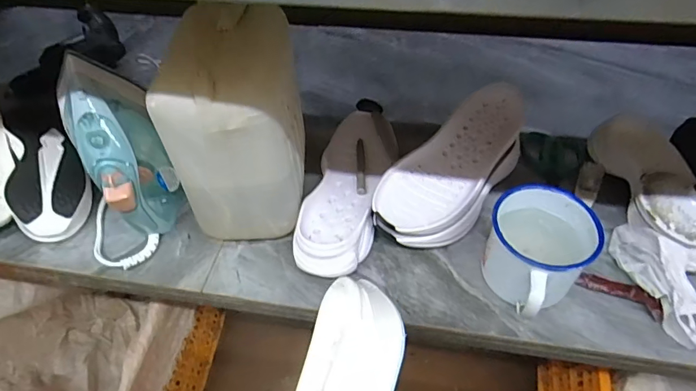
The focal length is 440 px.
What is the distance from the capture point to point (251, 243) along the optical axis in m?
0.57

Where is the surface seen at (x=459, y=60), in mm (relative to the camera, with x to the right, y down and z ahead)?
(218, -265, 864)

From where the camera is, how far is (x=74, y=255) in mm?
568

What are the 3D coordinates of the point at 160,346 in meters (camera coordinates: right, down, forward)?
(-0.421, 0.338, 0.989)

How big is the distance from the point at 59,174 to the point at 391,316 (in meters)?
0.51

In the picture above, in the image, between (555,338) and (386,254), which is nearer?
(555,338)

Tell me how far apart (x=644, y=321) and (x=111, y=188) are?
1.932 feet

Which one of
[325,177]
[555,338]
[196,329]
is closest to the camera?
[555,338]

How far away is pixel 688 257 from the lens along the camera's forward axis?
493mm

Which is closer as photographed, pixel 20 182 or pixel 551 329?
pixel 551 329

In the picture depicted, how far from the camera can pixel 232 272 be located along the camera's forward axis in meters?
0.54

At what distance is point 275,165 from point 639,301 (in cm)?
42.3

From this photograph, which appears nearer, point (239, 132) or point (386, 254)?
point (239, 132)

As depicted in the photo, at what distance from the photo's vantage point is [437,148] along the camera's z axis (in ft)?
1.90

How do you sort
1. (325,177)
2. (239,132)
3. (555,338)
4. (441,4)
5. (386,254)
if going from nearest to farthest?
(441,4) < (239,132) < (555,338) < (386,254) < (325,177)

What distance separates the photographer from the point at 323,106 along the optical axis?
2.494ft

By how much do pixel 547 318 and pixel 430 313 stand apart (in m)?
0.13

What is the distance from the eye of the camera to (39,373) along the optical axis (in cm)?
108.5

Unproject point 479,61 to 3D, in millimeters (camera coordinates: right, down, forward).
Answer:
(258, -263, 863)

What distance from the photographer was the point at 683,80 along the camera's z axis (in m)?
0.80

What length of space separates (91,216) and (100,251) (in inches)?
2.70

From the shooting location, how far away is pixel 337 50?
2.888 ft

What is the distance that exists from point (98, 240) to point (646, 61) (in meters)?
1.00
